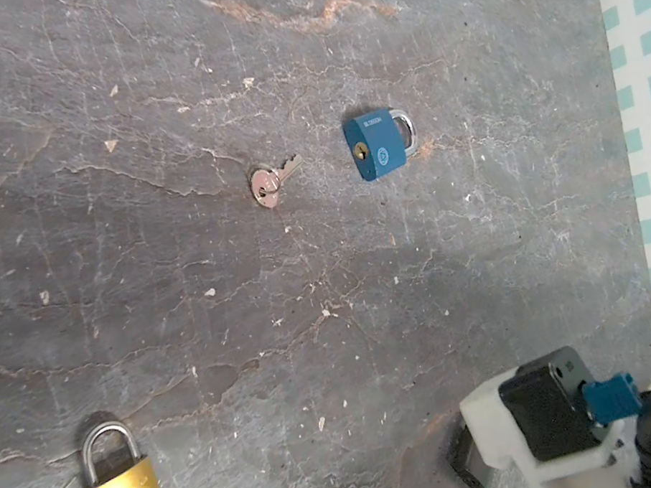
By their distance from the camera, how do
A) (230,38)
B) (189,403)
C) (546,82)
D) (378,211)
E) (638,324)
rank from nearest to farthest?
1. (189,403)
2. (230,38)
3. (378,211)
4. (546,82)
5. (638,324)

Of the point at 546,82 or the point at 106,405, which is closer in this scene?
the point at 106,405

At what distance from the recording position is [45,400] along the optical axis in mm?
170

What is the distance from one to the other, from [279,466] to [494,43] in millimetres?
407

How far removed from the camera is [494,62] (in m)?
0.462

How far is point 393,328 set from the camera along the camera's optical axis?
302mm

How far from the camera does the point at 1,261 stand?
169mm

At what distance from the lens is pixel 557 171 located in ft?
1.665

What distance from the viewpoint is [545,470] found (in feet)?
0.631

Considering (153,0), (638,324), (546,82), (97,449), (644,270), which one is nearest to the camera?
(97,449)

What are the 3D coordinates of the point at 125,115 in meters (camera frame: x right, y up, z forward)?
(-0.092, 0.055, 0.212)

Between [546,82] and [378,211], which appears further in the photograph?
[546,82]

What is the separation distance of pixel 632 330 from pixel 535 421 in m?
0.441

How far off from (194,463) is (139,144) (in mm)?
135

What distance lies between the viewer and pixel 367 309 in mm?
291

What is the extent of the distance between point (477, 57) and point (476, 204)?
0.135 meters

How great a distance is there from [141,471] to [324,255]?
14.2 cm

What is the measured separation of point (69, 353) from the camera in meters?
0.178

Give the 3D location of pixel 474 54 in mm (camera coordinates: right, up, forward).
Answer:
(128, 155, 439)

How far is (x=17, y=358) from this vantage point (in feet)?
0.545

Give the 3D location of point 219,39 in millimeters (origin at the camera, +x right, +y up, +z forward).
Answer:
(-58, 103, 256)

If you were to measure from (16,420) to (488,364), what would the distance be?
0.305 meters

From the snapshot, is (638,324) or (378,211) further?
(638,324)
